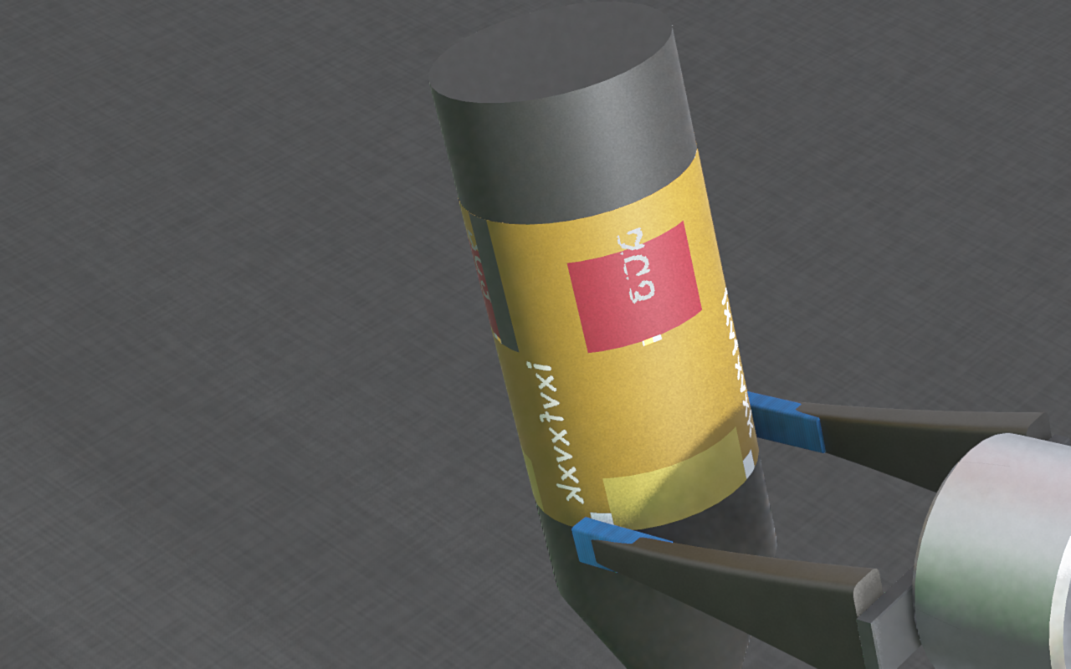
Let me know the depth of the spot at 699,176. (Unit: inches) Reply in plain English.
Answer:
30.3 inches or so.
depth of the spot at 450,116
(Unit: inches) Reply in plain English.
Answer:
I'd say 29.4 inches.
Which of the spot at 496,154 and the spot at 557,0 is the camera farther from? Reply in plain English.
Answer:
The spot at 557,0 is the more distant one.
